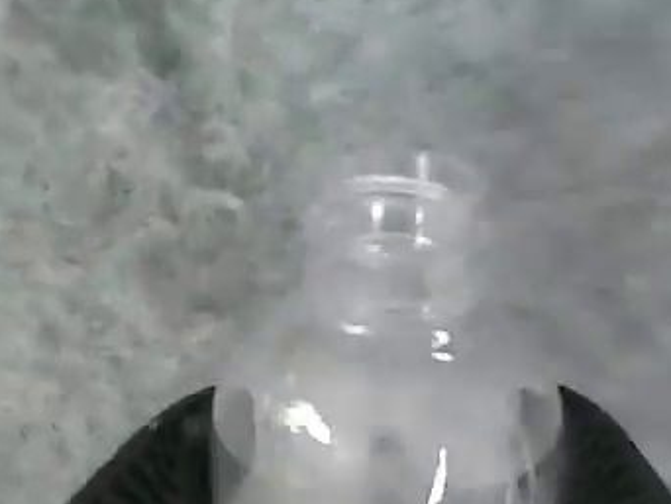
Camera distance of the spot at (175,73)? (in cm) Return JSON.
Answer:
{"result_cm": 12.3}
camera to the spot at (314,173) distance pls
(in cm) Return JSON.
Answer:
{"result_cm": 12.7}
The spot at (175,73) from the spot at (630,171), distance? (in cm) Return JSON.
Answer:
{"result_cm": 6.4}
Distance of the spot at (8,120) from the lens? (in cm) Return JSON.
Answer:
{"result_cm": 12.9}
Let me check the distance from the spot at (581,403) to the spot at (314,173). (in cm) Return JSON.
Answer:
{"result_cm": 5.0}
